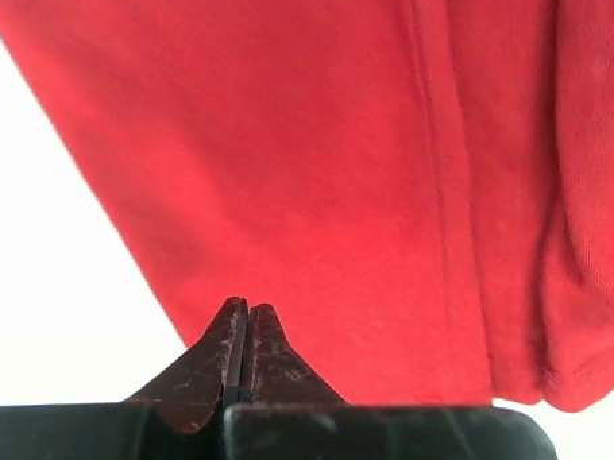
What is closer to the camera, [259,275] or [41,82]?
[41,82]

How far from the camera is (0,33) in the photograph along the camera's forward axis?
0.148 metres

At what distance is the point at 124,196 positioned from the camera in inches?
7.11

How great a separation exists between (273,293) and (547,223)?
10.2 cm

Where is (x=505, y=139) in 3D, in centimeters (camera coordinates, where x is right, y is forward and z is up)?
(6.3, 17.4, 2.9)

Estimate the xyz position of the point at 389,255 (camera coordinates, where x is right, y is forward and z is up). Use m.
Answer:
(0.030, 0.197, -0.010)

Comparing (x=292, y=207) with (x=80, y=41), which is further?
(x=292, y=207)

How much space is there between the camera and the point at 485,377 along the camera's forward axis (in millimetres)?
233

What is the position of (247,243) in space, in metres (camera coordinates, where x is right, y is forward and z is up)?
(-0.022, 0.193, -0.005)

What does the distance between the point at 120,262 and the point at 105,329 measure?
4.0cm

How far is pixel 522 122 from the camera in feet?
0.559

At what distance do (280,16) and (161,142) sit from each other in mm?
54

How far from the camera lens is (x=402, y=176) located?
18.0 centimetres

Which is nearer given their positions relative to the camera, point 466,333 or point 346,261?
point 346,261

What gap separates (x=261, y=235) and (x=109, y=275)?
6.4cm

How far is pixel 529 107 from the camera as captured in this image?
0.167 metres

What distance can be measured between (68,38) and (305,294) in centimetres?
12.1

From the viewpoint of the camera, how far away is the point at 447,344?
22.2 centimetres

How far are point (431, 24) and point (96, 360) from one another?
7.56 inches

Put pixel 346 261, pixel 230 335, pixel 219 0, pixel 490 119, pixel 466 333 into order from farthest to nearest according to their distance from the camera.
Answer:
pixel 466 333 > pixel 346 261 > pixel 490 119 > pixel 219 0 > pixel 230 335

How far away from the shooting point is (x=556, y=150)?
0.575 ft

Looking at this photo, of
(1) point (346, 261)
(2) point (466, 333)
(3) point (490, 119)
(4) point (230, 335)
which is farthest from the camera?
(2) point (466, 333)

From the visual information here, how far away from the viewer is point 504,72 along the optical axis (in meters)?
0.161
